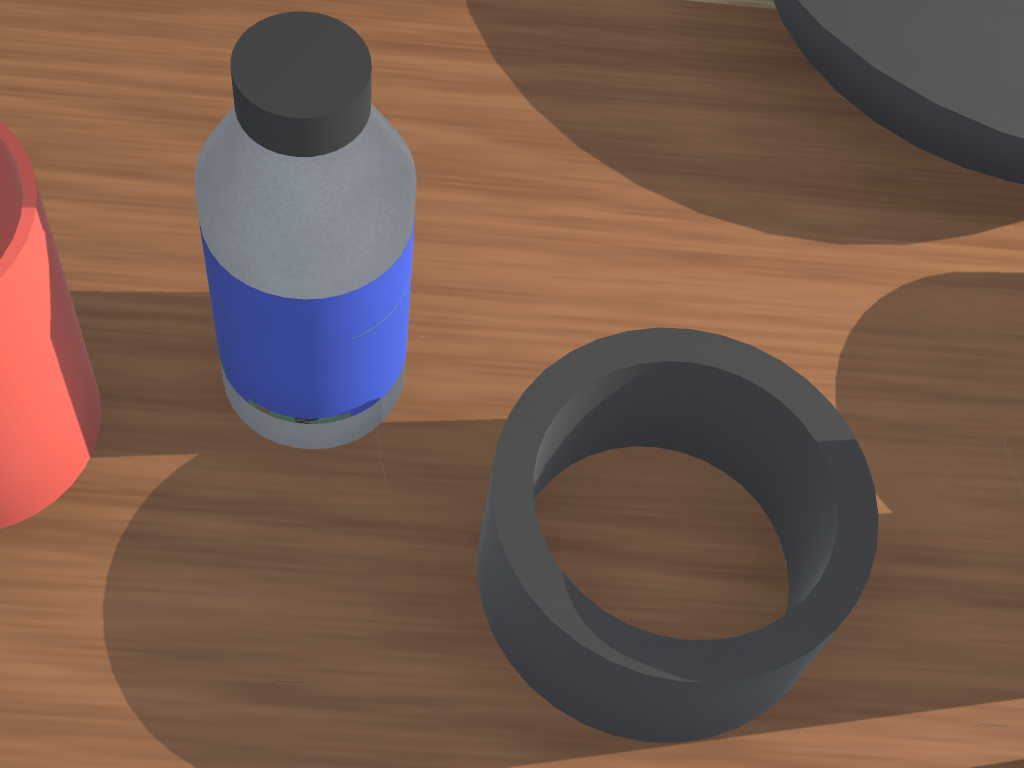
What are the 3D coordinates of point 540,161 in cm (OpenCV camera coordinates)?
(0.9, -7.1, 47.6)

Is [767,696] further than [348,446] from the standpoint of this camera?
No

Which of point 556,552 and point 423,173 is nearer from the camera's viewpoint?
point 556,552

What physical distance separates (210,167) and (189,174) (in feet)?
0.406

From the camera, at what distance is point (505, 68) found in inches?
19.46

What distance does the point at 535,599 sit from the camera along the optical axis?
0.350 meters

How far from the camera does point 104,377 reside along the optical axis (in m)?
0.423

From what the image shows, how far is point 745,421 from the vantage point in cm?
40.1

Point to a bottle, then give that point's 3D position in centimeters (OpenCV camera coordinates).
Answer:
[307, 235], at (-4.6, -3.3, 33.6)

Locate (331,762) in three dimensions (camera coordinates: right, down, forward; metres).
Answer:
(-0.045, 0.095, 0.375)

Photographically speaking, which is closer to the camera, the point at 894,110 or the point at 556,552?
the point at 556,552

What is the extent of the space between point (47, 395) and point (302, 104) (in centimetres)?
10.8

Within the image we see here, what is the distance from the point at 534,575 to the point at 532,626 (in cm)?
1.5

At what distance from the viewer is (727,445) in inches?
16.34

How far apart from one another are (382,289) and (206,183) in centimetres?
4.9

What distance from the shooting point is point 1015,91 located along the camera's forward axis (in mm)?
505

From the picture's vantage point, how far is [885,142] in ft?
1.620

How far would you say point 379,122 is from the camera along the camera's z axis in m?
0.341
